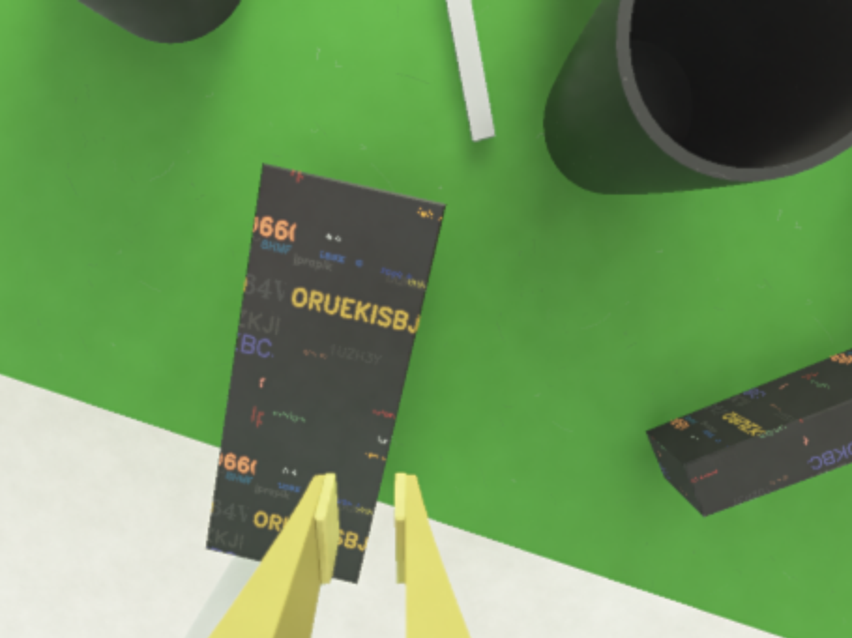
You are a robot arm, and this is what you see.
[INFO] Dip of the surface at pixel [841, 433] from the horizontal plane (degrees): 0
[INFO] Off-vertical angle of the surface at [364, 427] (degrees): 90
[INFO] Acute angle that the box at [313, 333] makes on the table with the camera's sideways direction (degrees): 77
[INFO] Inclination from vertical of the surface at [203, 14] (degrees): 2
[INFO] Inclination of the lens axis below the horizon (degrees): 81
